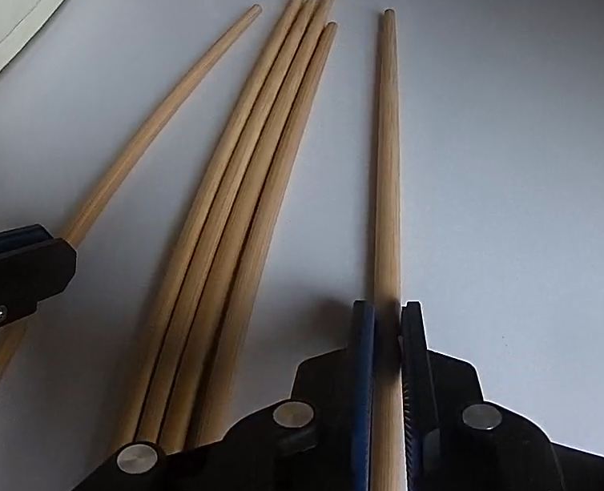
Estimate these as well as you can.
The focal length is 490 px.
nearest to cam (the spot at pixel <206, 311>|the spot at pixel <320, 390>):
the spot at pixel <320, 390>
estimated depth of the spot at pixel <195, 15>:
20.4 cm
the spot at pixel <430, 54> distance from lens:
17.1 cm
